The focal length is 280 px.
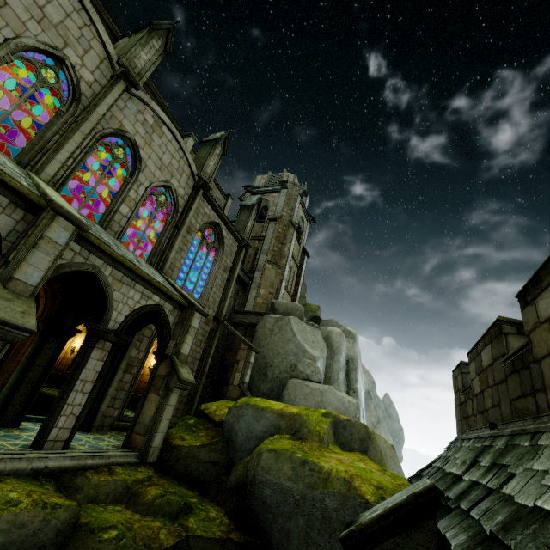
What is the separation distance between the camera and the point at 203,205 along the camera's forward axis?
17156 millimetres

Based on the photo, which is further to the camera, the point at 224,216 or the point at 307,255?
the point at 307,255

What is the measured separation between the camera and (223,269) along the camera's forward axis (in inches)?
765

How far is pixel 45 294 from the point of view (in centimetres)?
955

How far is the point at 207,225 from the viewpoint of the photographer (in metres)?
18.1

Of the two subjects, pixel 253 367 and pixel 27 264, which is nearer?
pixel 27 264

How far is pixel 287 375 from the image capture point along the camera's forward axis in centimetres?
1670

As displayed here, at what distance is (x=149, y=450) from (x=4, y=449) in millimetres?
3921

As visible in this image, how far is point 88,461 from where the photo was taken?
7.53 metres

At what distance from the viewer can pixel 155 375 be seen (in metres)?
10.4

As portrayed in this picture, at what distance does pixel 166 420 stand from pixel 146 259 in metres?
7.51

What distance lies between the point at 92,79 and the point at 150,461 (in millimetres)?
14305

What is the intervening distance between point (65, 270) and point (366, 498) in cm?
924

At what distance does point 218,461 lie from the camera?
32.0 ft

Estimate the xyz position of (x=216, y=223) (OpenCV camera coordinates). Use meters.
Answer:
(-3.95, -3.48, 18.73)

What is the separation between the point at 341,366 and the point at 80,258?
1925cm

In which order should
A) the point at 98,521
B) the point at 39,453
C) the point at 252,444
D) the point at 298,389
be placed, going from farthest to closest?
1. the point at 298,389
2. the point at 252,444
3. the point at 39,453
4. the point at 98,521

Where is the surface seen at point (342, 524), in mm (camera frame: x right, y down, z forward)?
(1474, 5454, 6008)

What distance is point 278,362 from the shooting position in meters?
17.4

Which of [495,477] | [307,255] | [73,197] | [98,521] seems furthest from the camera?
[307,255]

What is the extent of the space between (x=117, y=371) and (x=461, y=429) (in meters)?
12.4

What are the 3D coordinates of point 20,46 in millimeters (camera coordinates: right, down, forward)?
(-8165, -7312, 8812)

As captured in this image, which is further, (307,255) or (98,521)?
(307,255)
